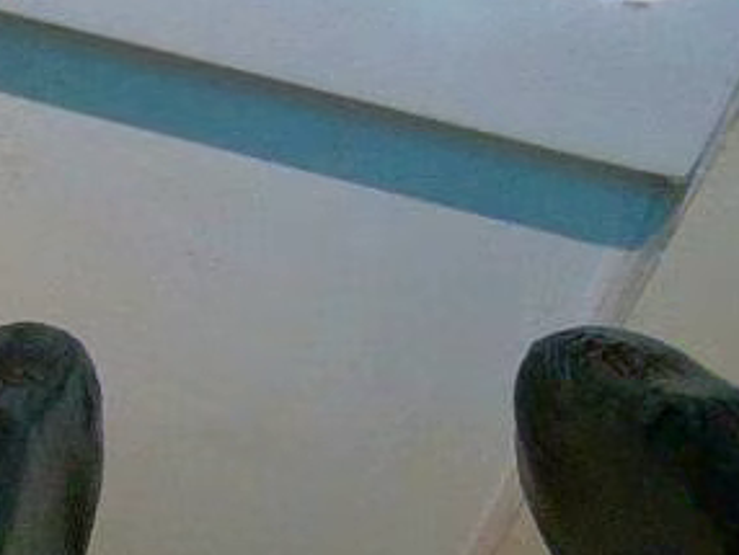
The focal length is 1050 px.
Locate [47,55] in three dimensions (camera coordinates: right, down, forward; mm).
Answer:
(-72, -50, 226)

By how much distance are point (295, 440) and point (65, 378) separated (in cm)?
23.0

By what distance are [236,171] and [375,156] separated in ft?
0.116

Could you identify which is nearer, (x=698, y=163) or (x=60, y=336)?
(x=60, y=336)

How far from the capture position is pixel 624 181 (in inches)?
8.24

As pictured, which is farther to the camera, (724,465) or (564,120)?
(564,120)

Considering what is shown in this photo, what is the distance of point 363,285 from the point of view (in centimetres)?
25.3

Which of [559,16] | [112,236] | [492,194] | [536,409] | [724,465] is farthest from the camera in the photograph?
[112,236]

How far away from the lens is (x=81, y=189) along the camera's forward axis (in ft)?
0.847

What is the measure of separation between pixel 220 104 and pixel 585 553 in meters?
0.151

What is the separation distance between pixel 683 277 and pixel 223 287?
0.113 metres

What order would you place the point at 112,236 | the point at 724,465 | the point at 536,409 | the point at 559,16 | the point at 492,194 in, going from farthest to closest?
the point at 112,236 > the point at 492,194 > the point at 559,16 > the point at 536,409 > the point at 724,465

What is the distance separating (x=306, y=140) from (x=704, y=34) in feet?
0.273

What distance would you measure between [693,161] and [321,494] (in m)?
0.179

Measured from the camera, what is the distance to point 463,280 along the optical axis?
0.794ft

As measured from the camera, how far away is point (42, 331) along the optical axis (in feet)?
0.317

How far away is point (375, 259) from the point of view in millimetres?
245

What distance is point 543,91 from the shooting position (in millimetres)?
192

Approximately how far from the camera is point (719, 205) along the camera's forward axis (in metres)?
0.203

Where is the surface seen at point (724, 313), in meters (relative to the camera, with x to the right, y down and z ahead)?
(0.071, 0.007, 0.221)

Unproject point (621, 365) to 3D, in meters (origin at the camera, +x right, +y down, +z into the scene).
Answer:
(0.021, 0.008, 0.093)

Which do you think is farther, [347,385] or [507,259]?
[347,385]

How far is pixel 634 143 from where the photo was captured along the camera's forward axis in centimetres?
19.6
